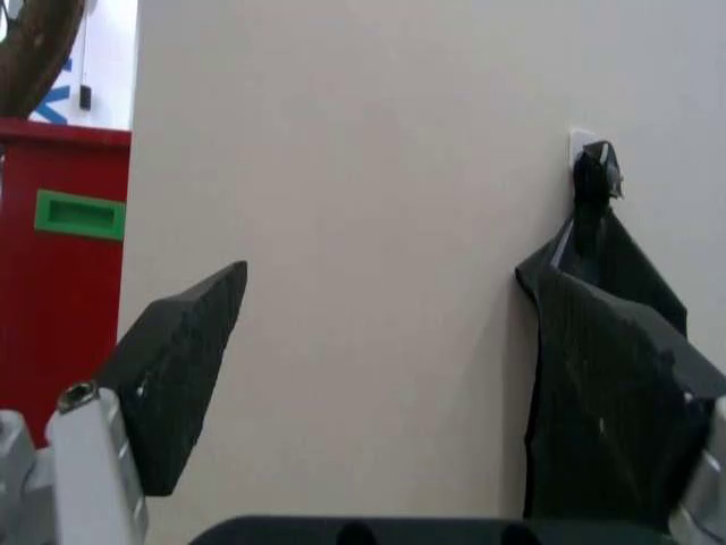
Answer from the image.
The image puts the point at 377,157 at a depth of 46cm.
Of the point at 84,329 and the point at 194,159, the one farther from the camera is the point at 84,329.
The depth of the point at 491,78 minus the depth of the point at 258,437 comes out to 11cm.
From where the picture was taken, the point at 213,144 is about 40cm away.
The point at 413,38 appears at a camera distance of 48cm.
